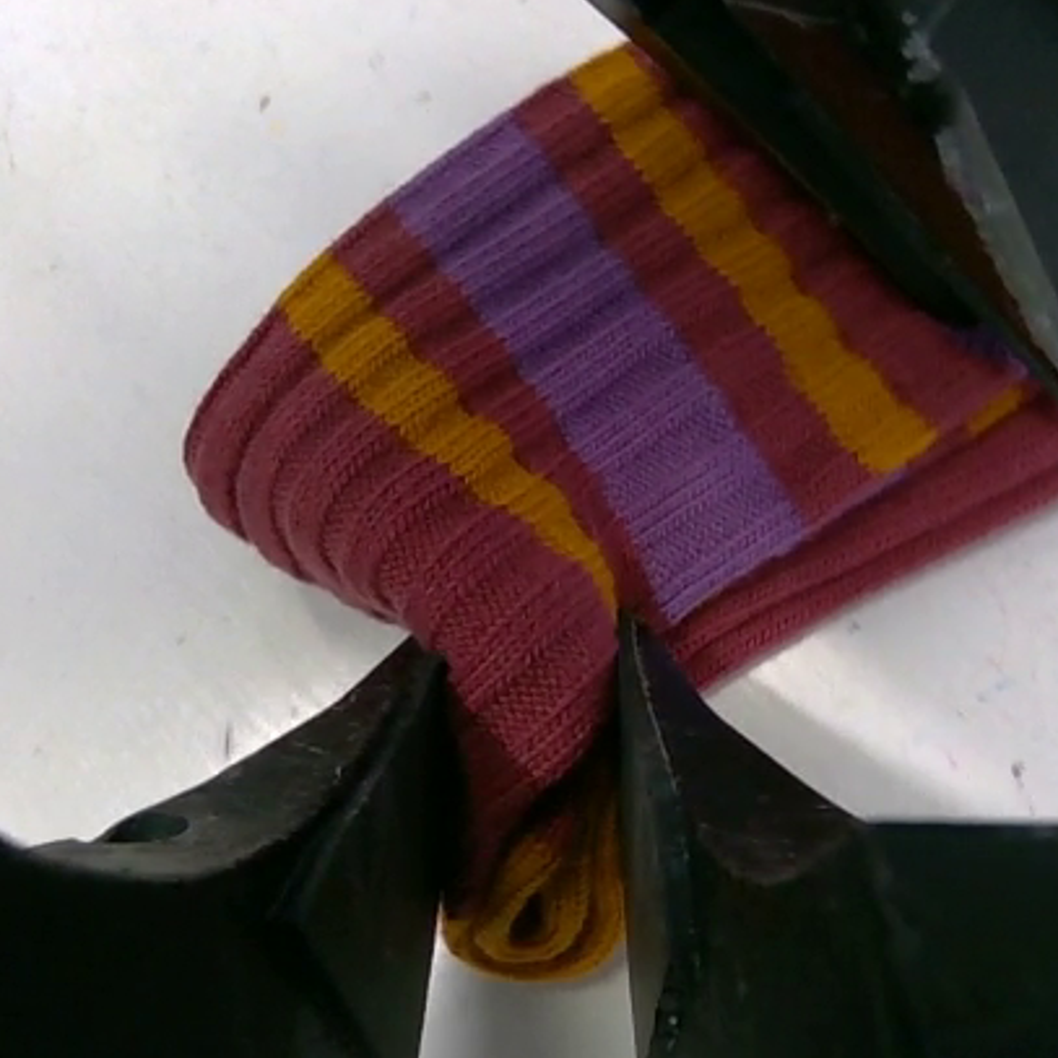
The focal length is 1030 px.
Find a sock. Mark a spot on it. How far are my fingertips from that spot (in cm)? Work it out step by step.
Where the fingertips would meet: pixel (535, 647), depth ≈ 14.9 cm
Sock: pixel (593, 380), depth ≈ 14.3 cm
Forward = object depth − fingertip depth = 14.3 − 14.9 = -0.6 cm
Right of the fingertips ≈ 0.8 cm
Down from the fingertips ≈ -3.8 cm
Distance = √(forward² + right² + down²) = √((-0.6)² + 0.8² + (-3.8)²) = 3.9 cm
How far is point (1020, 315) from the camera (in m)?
0.107
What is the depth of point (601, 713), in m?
0.133
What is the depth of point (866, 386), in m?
0.141
